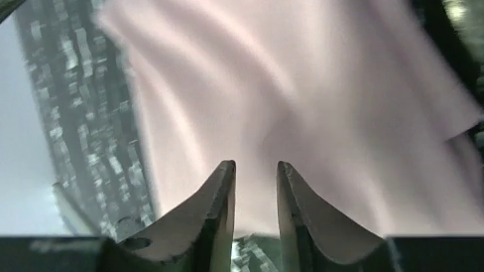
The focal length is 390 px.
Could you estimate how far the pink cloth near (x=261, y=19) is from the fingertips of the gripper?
About 0.058 m.
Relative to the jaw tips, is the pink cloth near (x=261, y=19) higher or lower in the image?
Higher.
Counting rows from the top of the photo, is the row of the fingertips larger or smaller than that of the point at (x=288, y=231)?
Smaller.
